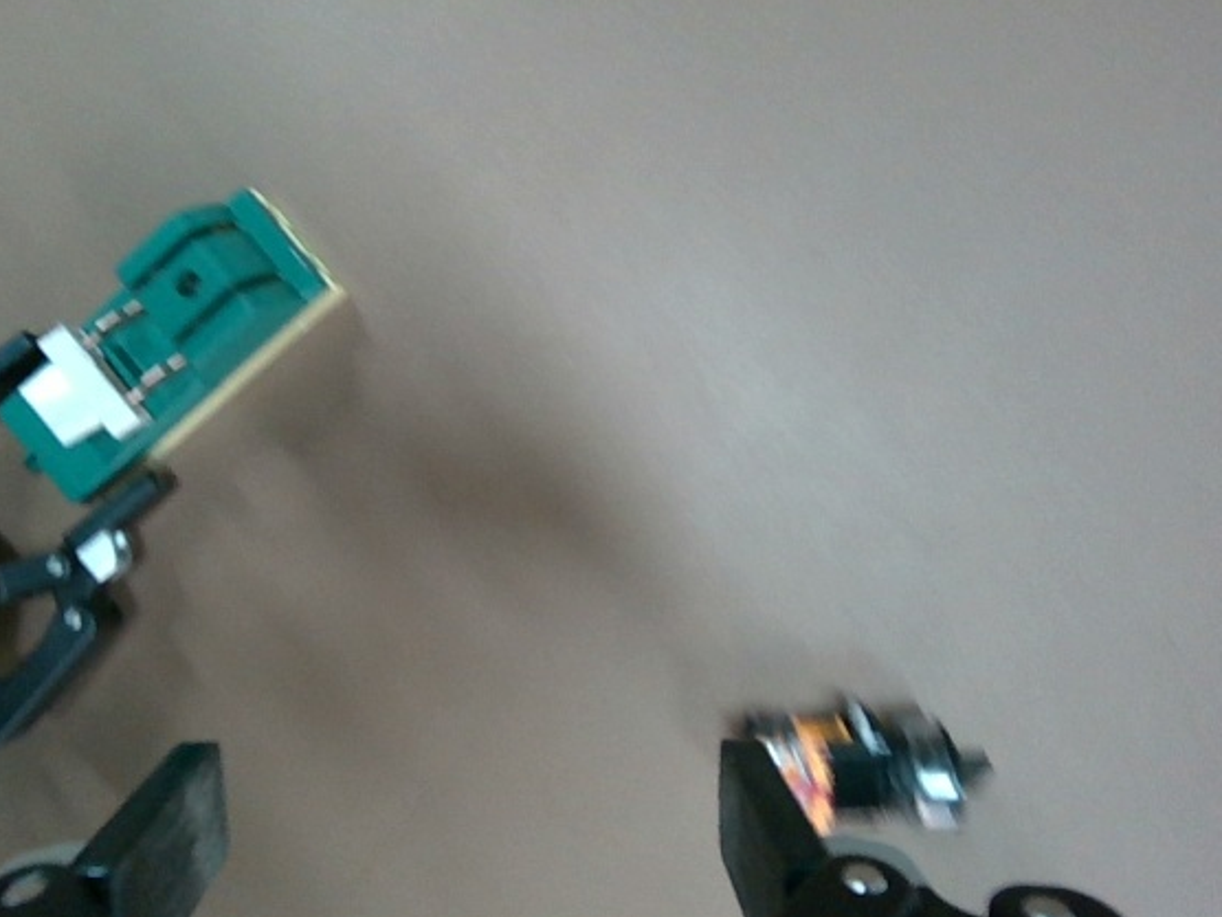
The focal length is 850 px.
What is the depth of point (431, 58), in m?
0.298
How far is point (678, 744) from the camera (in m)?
0.314
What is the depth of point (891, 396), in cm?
29.5
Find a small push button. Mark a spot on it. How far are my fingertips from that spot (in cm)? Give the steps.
Where the fingertips would meet: pixel (468, 770), depth ≈ 16.4 cm
Small push button: pixel (869, 761), depth ≈ 27.8 cm
Ahead = object depth - fingertip depth = 27.8 - 16.4 = 11.4 cm
Right of the fingertips ≈ 12.4 cm
Down from the fingertips ≈ 3.9 cm
Straight-line distance = √(ahead² + right² + down²) = √(11.4² + 12.4² + 3.9²) = 17.3 cm
